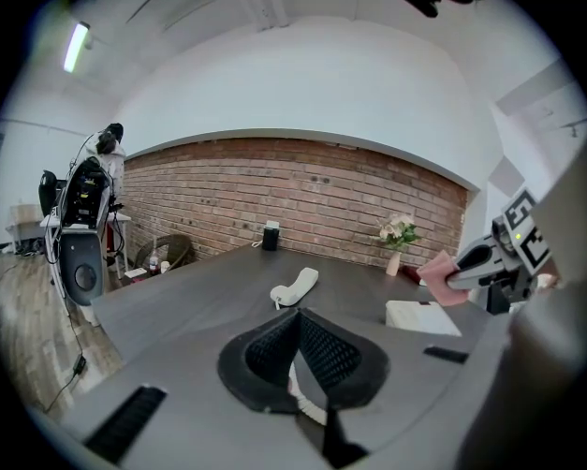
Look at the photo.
range to the surface at 201,183 (metres)	0.936
Distance (the surface at 201,183, the surface at 281,259) (metres)	0.876
lens-to-surface at 344,147 distance (metres)	0.744
the surface at 232,119 distance from lens (metres)	0.703
3D dist the surface at 339,197 to the surface at 232,119 (metres)	0.828
